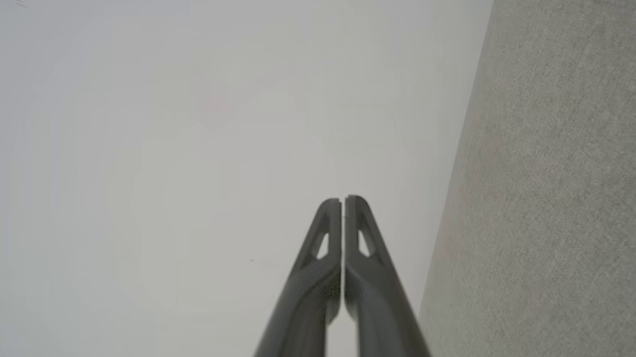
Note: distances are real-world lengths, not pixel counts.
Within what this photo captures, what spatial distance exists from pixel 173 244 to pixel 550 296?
0.680m

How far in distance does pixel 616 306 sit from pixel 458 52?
448 mm

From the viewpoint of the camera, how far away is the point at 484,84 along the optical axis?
0.345 metres

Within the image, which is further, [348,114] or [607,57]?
[348,114]

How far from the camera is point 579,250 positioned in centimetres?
20.2

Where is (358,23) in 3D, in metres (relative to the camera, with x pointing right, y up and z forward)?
(0.060, 0.227, 0.534)

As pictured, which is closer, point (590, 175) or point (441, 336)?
point (590, 175)

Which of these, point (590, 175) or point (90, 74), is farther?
point (90, 74)

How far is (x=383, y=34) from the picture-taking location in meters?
0.540

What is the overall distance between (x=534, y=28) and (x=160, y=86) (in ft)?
1.715

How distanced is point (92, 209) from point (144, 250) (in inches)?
4.83

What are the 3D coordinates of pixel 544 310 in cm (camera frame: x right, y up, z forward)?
(14.1, -8.3, 23.4)

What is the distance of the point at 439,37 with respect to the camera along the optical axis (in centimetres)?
53.3

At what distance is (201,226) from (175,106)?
243 millimetres

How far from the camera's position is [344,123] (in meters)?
0.624

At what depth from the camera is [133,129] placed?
2.059ft

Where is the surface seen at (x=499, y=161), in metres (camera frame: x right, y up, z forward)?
(0.148, 0.013, 0.301)

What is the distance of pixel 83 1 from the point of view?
0.516m

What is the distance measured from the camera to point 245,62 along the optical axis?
0.572 m

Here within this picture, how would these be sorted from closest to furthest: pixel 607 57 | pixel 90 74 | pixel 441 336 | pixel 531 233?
pixel 607 57, pixel 531 233, pixel 441 336, pixel 90 74

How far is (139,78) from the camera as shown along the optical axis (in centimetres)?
58.0

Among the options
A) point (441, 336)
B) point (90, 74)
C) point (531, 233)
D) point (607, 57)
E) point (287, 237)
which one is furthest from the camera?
point (287, 237)

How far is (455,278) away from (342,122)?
1.028 feet
